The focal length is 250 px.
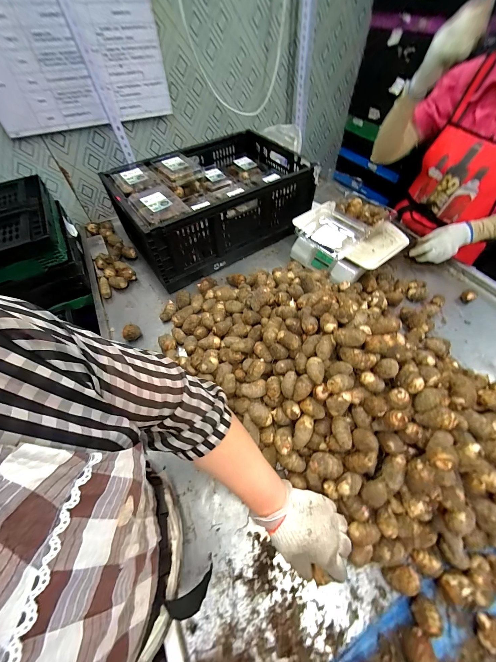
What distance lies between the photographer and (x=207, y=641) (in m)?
0.387

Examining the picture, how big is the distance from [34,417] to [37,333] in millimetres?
61

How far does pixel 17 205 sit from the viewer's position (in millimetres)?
736

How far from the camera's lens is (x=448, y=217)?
0.740 meters

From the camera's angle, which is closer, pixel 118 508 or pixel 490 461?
pixel 118 508

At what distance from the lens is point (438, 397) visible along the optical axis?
42.8cm

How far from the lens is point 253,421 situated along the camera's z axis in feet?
1.626

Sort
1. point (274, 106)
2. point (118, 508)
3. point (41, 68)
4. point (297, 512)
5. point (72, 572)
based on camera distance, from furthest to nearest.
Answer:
point (274, 106) → point (41, 68) → point (297, 512) → point (118, 508) → point (72, 572)

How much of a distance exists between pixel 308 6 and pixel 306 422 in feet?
3.807

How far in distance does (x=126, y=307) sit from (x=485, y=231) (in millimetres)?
1066

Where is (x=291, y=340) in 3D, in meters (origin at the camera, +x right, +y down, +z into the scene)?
(0.090, 0.019, 0.514)

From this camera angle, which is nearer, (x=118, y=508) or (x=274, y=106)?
(x=118, y=508)

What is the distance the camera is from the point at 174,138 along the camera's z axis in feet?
3.059

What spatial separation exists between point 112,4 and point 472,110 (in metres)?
0.986

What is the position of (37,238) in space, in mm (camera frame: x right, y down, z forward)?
(-526, -232, 612)

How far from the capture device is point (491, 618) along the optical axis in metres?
0.383

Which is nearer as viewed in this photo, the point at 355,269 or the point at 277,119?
the point at 355,269

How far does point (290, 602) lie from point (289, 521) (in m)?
0.166

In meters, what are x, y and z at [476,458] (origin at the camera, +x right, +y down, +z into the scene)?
(0.358, 0.198, 0.398)

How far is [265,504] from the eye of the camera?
0.361m

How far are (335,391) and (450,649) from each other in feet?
1.257

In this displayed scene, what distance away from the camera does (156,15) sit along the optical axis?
700 mm

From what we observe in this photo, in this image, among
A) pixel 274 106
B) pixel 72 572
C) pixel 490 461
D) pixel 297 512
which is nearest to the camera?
pixel 72 572
